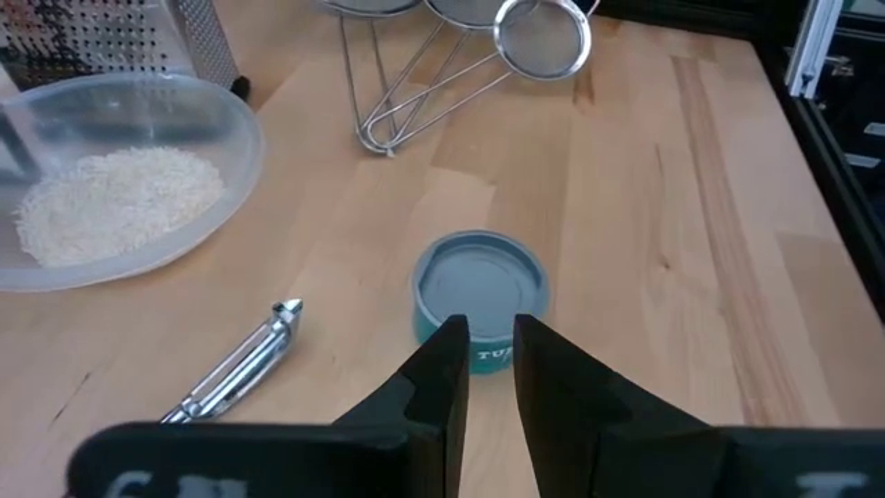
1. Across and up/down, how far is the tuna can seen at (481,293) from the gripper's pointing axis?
0.6cm to the right, then 3.6cm down
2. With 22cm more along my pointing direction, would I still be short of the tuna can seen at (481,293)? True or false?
False
